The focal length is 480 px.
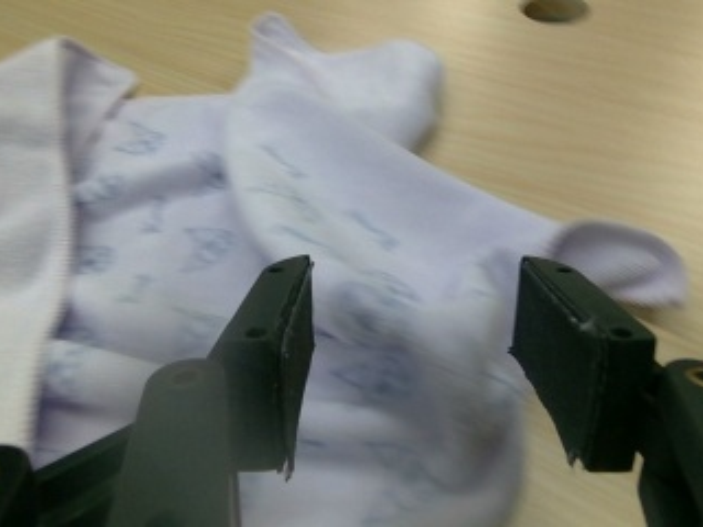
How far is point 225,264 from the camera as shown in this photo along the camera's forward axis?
218 mm

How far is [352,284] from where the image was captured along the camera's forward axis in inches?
7.37

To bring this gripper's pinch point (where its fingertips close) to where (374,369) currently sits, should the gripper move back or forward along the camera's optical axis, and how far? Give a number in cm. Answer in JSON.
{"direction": "forward", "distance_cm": 6.4}

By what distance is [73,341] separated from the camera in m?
0.206

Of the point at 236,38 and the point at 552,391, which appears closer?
the point at 552,391

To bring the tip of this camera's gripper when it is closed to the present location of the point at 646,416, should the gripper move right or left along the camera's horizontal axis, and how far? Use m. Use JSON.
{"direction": "right", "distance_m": 0.030}

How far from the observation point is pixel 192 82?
343 millimetres

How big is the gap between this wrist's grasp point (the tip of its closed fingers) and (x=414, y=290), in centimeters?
7.6

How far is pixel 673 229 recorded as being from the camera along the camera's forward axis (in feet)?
0.696

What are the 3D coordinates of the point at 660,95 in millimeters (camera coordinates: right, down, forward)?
(182, -99, 272)

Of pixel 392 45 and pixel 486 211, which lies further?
pixel 392 45

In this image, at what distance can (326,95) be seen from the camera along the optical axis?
0.290 meters

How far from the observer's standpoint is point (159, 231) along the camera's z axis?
0.790ft

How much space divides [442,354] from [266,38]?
27.4cm

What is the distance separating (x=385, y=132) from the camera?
26.2cm

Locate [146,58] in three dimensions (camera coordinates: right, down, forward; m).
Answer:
(-0.159, -0.159, 0.375)

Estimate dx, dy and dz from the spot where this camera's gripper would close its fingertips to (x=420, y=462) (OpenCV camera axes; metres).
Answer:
(0.009, 0.060, 0.047)

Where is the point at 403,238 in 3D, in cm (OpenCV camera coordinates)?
(2.3, -1.1, 20.6)

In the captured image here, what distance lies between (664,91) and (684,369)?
28.0 centimetres

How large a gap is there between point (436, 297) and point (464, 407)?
42mm

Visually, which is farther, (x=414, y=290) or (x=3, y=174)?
(x=3, y=174)

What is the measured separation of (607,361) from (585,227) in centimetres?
14.0

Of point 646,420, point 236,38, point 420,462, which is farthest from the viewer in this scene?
point 236,38

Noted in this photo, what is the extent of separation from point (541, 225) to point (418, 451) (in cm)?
10.3

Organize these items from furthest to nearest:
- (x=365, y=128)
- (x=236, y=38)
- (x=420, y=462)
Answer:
1. (x=236, y=38)
2. (x=365, y=128)
3. (x=420, y=462)

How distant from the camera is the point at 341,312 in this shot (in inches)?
7.23
